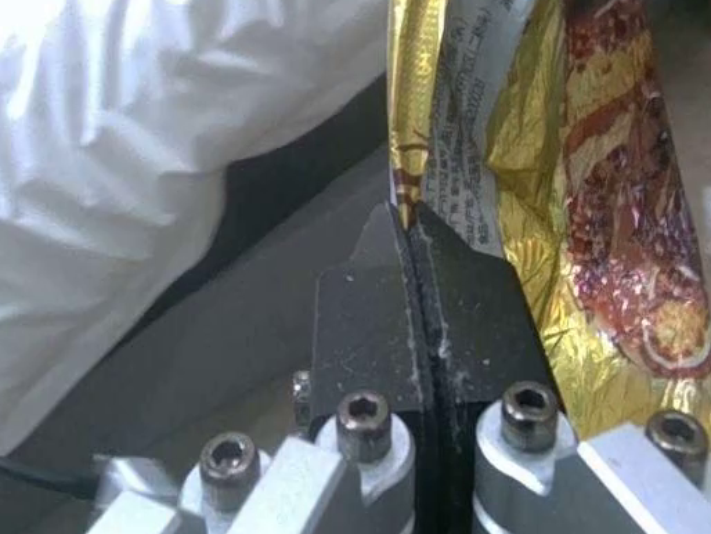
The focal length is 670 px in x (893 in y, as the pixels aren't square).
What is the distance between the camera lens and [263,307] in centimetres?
102.1

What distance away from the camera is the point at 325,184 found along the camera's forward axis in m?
0.99

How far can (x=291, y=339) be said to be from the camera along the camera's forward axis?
105.1 cm

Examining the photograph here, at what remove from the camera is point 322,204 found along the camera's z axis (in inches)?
38.68

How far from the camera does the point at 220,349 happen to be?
1.04 meters
